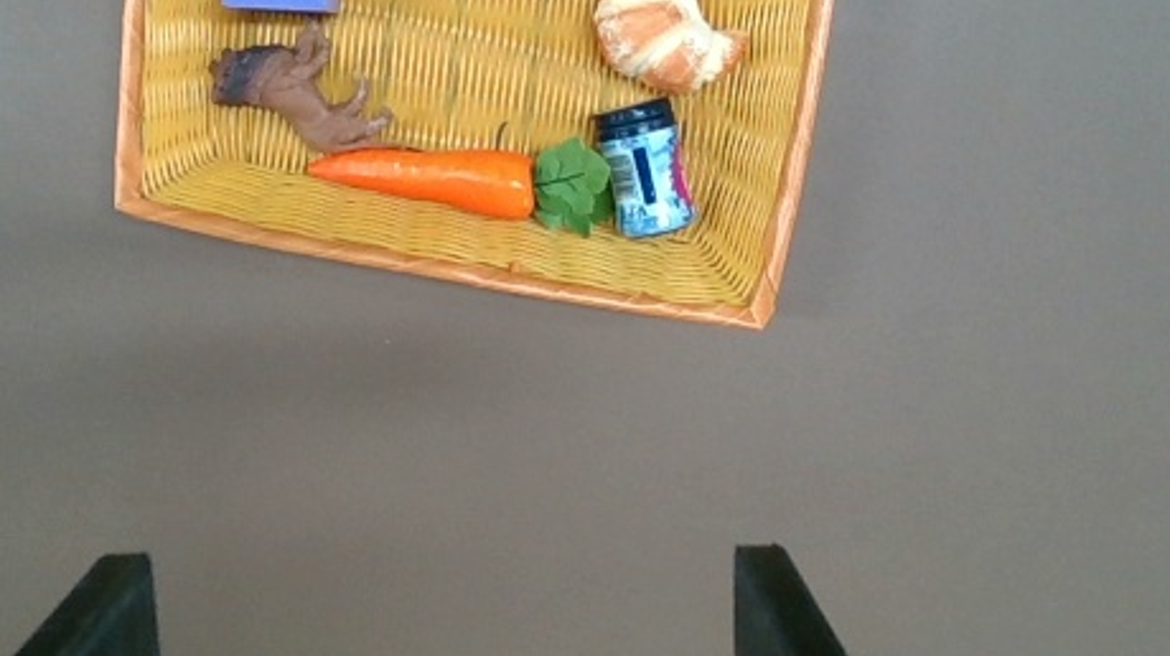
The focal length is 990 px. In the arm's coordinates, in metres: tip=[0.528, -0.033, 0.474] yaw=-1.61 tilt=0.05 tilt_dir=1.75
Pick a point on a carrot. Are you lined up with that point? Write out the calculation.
Carrot: pixel (484, 181)
Where the gripper would land: (521, 212)
Offset right in the image ≈ -0.023 m
Offset up in the image ≈ 0.019 m
Image right, in the arm's axes = (cos(yaw), sin(yaw)) = (cos(-1.61), sin(-1.61)) = (-0.039, -0.999)
Image up, in the arm's axes = (-sin(yaw), cos(yaw)) = (0.999, -0.039)
Move = offset right * image right + offset up * image up = -0.023 * (-0.039, -0.999) + 0.019 * (0.999, -0.039) = (0.020, 0.022) m
Target = tip + move = (0.528, -0.033) + (0.020, 0.022) = (0.548, -0.011) m
Length of the move = sqrt(0.020^2 + 0.022^2) = 0.030 m
Lined up (within 0.02 m)? 0.030 >= 0.02, so no
